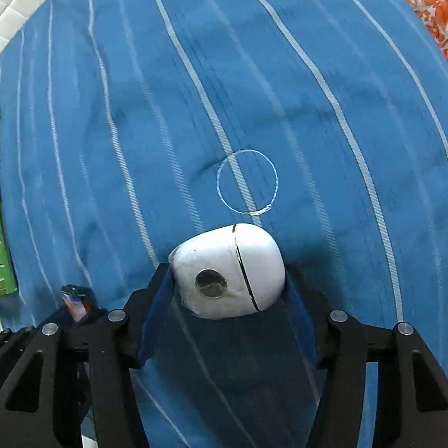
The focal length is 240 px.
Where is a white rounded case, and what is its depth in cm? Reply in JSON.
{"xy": [228, 270], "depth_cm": 10.5}
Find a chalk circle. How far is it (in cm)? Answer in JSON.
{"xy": [248, 181], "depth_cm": 13.7}
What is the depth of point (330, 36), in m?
0.12
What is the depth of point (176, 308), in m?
0.15
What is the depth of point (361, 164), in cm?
12.2
